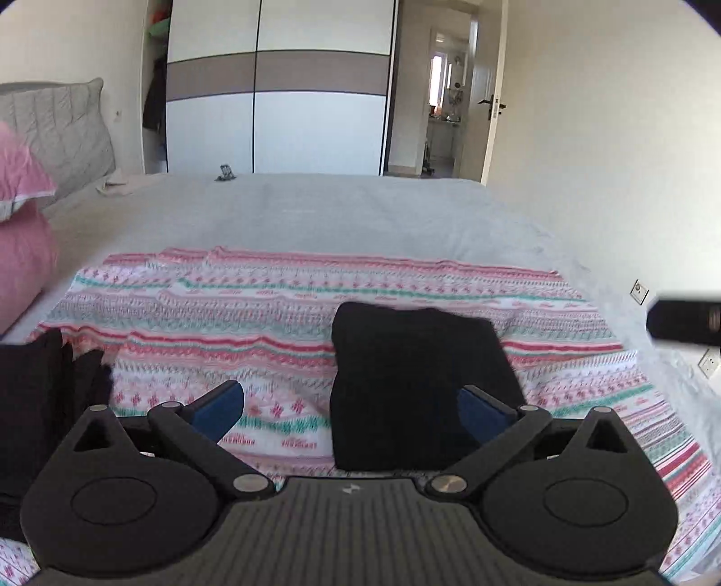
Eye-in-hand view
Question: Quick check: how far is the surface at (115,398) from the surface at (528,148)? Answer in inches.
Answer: 87.8

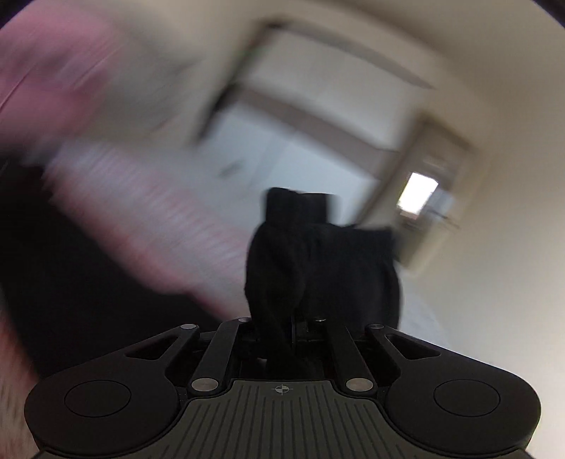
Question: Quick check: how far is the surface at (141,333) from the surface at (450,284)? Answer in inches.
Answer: 76.5

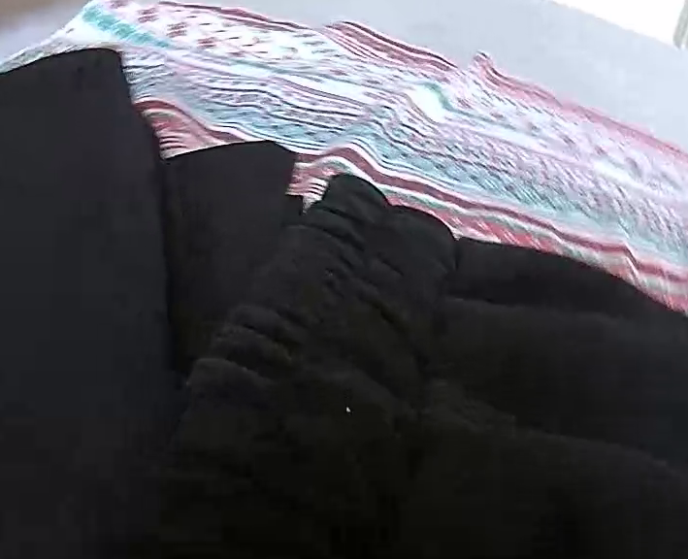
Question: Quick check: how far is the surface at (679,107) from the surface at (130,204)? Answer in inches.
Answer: 31.2

